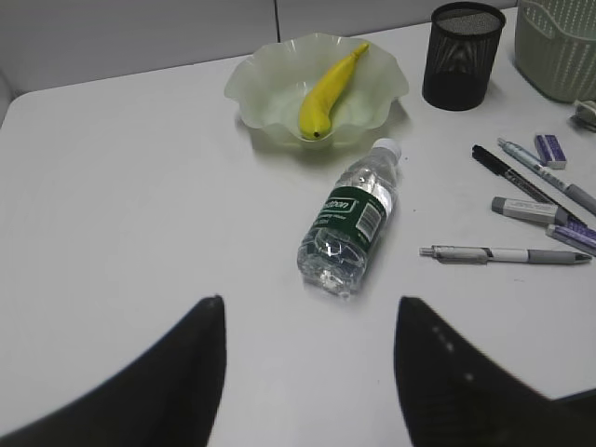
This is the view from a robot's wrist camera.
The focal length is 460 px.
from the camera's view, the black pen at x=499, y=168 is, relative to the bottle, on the right.
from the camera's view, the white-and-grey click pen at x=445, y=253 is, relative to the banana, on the right.
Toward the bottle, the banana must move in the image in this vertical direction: down.
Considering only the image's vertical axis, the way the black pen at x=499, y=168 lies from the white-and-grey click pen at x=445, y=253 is up.
